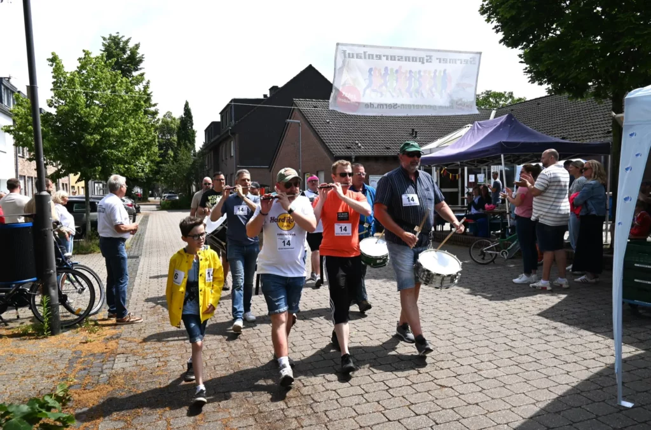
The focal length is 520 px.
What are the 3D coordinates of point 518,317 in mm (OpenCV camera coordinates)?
(2310, 1233, 6273)

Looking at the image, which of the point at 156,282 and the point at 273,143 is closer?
the point at 156,282

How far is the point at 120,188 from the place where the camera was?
6.40 metres

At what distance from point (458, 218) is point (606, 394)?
37.4ft

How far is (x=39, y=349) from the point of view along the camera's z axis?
5648 millimetres

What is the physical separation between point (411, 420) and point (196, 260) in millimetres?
2060

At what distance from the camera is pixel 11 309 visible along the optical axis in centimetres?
763

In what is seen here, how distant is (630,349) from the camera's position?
16.4ft

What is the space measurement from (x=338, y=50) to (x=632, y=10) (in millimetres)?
5232

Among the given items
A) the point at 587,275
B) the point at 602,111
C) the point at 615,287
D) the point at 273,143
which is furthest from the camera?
the point at 273,143

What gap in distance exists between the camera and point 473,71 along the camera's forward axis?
476 inches

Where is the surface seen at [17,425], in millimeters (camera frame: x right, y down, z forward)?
(-1650, 1130, 2807)

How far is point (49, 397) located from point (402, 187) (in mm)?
3256

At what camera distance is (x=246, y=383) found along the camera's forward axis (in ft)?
14.6

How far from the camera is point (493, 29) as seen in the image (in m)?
11.6

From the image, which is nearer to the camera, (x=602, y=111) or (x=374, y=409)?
(x=374, y=409)

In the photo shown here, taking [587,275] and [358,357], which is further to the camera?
[587,275]

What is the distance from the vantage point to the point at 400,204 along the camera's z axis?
489 centimetres

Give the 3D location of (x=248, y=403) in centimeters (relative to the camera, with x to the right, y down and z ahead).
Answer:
(-59, 146, 406)

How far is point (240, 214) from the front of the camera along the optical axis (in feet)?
20.9

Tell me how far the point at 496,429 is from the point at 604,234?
12435 mm

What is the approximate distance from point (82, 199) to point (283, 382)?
1783cm

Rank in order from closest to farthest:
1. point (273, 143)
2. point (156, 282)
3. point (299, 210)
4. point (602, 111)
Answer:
point (299, 210), point (156, 282), point (602, 111), point (273, 143)
